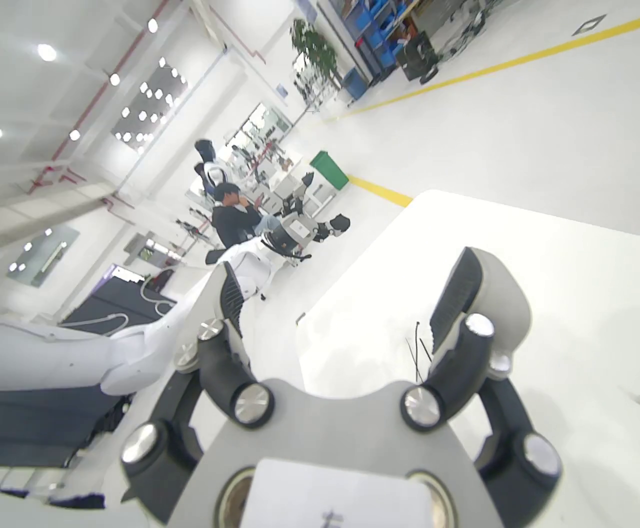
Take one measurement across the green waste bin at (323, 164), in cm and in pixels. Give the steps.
True span ≈ 48.6 cm
Opposite edges: (316, 156), (345, 183)
Span in the image = √((345 − 316)² + (183 − 156)²) = 40 px
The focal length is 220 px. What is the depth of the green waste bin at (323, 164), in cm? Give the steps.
Distance = focal length × true span / span in the image = 220 × 48.6 / 40 = 267.3 cm
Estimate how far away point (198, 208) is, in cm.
590.4
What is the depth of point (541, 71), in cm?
160.5
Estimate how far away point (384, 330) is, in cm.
46.5
